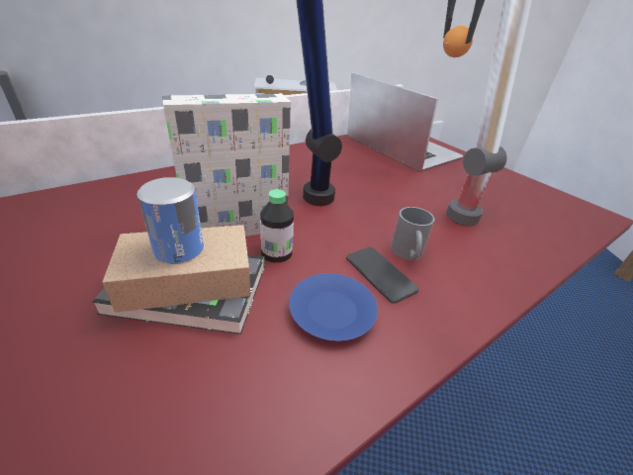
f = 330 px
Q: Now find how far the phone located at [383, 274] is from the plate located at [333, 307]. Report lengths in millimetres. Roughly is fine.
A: That's roughly 131 mm.
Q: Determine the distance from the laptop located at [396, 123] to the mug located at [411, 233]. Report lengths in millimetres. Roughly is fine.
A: 539 mm
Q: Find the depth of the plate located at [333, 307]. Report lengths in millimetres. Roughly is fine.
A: Roughly 570 mm.
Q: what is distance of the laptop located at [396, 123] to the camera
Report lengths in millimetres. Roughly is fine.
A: Close to 1060 mm.
